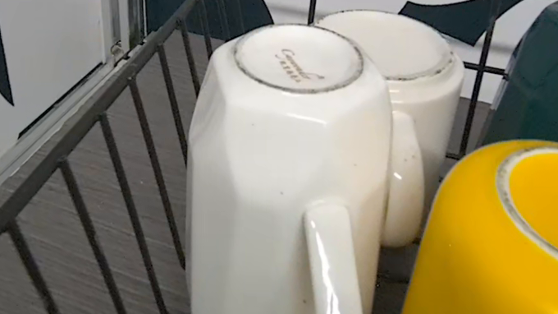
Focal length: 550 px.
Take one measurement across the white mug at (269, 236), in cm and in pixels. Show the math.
True size ≈ 5.9 cm
Opposite edges: (188, 234), (381, 240)
Apparent size = sqrt((381 - 188)^2 + (240 - 234)^2) = 193 px
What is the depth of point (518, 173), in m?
0.161
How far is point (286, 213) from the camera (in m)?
0.151
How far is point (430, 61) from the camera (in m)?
0.239
